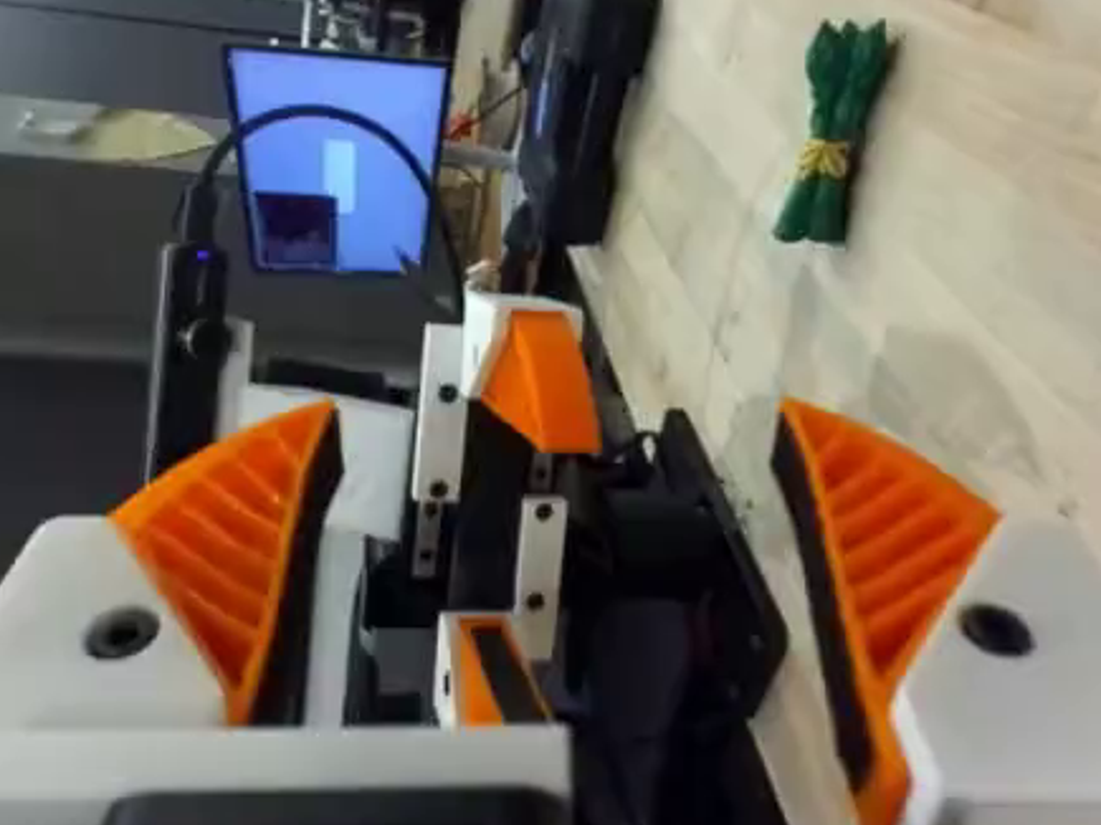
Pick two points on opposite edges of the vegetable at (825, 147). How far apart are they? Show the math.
Real size ≈ 9.9 cm
Edges: (801, 241), (858, 23)
Size in pixels = √((858 − 801)² + (241 − 23)²) = 225 px
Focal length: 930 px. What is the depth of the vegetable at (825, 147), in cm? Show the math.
Depth = focal length × real size / size in pixels = 930 × 9.9 / 225 = 40.9 cm
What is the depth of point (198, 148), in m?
3.44
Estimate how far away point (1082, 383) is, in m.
0.29
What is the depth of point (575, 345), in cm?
30.9
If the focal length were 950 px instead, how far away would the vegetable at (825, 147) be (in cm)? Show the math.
Depth = focal length × real size / size in pixels = 950 × 9.9 / 225 = 41.8 cm
